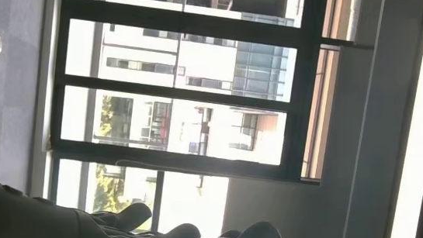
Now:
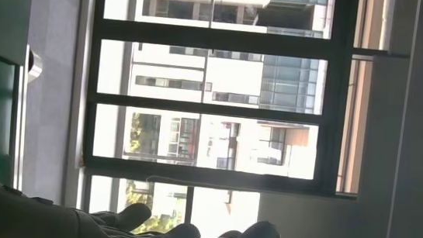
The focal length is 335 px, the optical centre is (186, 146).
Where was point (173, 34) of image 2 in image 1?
[145, 16]
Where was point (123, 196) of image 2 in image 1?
[94, 180]
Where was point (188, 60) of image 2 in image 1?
[161, 43]
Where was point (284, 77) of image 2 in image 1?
[257, 64]
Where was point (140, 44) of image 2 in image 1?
[112, 25]
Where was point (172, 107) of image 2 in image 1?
[144, 91]
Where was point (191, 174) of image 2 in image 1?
[162, 159]
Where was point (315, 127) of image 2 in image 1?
[284, 114]
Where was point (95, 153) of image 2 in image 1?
[63, 137]
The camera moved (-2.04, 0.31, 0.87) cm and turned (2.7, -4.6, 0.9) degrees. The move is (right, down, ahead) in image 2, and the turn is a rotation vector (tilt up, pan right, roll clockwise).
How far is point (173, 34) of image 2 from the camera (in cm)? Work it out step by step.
Match in image 1: (145, 16)
Lens distortion: small
Without the rotation = (145, 16) rotated by (-2.7, 4.6, -0.9) degrees = (171, 35)
Disparity in x = 171 - 173 = -2 px, too small to triangulate
Depth ≈ 279.8 cm
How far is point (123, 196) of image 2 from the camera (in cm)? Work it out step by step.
Match in image 1: (94, 180)
Lens distortion: small
Without the rotation = (94, 180) rotated by (-2.7, 4.6, -0.9) degrees = (123, 196)
Disparity in x = 123 - 123 = 0 px, too small to triangulate
Depth ≈ 283.8 cm
